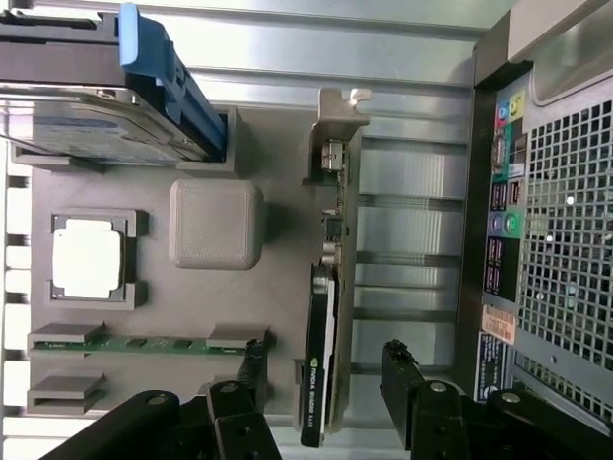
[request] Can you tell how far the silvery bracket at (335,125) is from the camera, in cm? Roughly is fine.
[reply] It's 15 centimetres away.
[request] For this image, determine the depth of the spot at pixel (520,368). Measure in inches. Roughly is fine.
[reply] Around 9 inches.
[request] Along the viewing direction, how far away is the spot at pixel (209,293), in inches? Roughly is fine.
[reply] Maybe 10 inches.
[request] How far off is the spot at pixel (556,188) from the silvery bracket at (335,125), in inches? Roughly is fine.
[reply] I'd say 5 inches.
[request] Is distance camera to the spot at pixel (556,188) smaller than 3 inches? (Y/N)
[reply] N
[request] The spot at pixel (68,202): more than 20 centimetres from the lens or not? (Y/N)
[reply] Y
